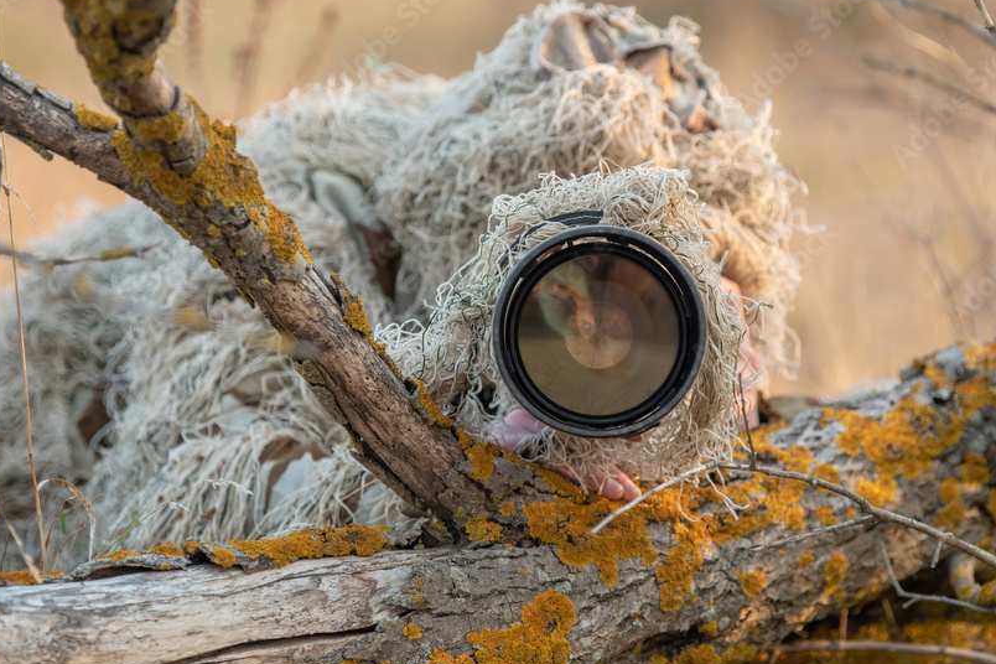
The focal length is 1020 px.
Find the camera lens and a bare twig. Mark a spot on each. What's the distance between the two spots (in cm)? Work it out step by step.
Camera lens: at (600, 332), depth ≈ 60.0 cm
Bare twig: at (826, 487), depth ≈ 62.3 cm
Difference in the image plane ≈ 17.1 cm
Depth difference = 62.3 − 60.0 = 2.3 cm
Straight-line distance = √(difference in the image plane² + depth difference²) = √(17.1² + 2.3²) = 17.3 cm
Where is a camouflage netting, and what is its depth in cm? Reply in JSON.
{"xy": [444, 205], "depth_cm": 90.0}
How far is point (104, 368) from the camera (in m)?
1.036
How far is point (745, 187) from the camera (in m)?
0.855
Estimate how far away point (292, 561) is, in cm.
61.1
